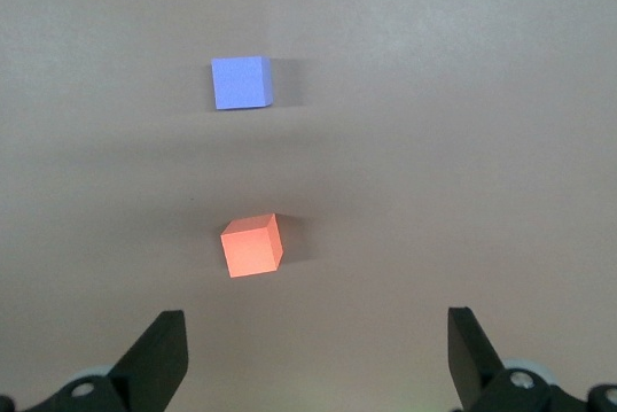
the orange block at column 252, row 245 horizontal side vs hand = left
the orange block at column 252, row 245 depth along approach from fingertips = 0.398 meters
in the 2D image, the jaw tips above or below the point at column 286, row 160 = below
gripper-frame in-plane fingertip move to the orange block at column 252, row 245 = left 0.106 meters / down 0.103 meters
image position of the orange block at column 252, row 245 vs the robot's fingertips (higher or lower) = higher
